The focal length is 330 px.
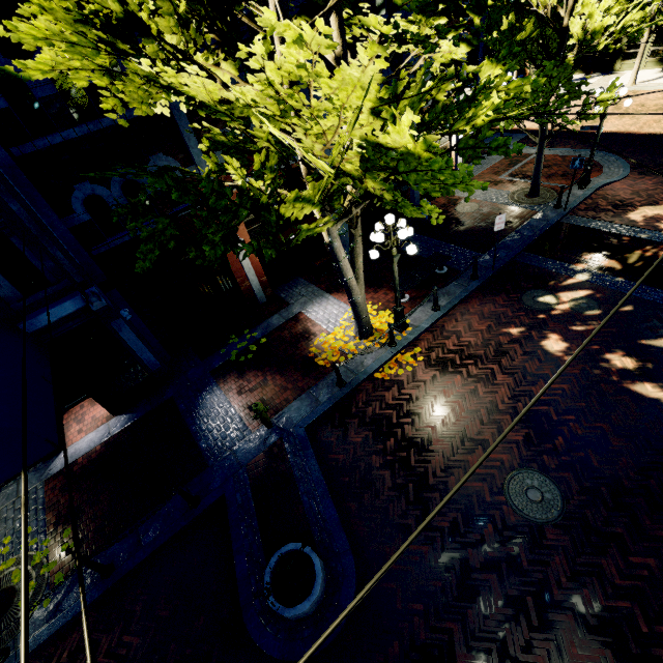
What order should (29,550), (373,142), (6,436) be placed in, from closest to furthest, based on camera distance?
(373,142), (6,436), (29,550)

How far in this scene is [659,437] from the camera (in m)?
6.70

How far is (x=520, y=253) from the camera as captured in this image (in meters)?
11.9

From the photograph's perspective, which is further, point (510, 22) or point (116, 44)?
point (510, 22)

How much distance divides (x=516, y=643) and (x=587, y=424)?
4.42 metres

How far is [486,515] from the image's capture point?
6.36 m

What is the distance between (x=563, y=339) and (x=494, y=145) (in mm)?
5598

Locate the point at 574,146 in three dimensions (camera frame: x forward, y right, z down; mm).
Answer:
(17516, 12836, -9770)

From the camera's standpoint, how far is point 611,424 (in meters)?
7.07

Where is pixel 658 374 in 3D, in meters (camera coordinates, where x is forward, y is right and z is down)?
(7.64, 7.54, 0.99)

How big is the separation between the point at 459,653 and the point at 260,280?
36.8ft

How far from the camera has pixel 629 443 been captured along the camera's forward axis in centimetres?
672

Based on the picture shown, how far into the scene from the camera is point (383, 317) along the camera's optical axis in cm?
1081

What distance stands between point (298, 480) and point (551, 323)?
8.03 m

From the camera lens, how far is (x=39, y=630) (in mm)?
6422

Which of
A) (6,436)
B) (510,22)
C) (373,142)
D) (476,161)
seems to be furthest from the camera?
(510,22)

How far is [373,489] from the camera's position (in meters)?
7.14

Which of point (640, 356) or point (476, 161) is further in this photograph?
point (640, 356)

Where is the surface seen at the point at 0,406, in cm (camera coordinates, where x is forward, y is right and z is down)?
(543, -543, 123)

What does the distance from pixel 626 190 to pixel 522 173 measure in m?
4.30

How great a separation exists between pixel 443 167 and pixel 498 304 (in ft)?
23.4

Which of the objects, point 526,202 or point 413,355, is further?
point 526,202

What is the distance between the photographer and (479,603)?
5.48 meters
